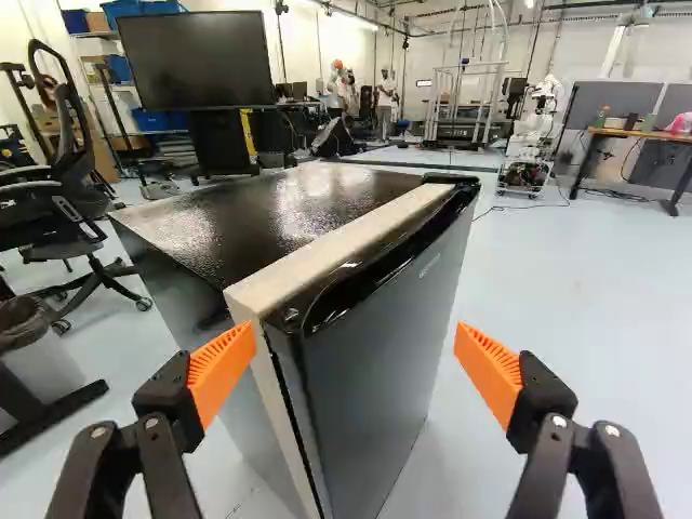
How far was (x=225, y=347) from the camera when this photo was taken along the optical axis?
0.146m

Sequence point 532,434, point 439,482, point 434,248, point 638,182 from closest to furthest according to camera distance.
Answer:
point 532,434
point 434,248
point 439,482
point 638,182

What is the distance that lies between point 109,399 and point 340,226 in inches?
48.21

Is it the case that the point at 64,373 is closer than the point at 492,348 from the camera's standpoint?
No

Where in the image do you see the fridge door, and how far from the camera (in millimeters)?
(377,357), 309 millimeters

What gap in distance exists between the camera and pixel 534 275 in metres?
1.702

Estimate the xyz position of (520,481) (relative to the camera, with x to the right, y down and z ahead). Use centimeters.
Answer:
(5.4, 7.0, 8.3)

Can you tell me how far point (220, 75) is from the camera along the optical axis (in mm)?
2880

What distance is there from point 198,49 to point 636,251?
4.323m

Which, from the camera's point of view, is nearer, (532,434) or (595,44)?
(532,434)

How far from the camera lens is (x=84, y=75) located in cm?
270.3

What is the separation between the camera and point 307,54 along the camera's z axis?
19.290 ft

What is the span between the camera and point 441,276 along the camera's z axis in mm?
444

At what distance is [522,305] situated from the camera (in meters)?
1.445

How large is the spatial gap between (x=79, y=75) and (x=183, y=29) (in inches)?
61.97

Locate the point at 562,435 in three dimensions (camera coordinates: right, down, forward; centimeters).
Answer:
(7.9, 6.3, 9.7)

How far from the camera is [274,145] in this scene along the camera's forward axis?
428.1 centimetres
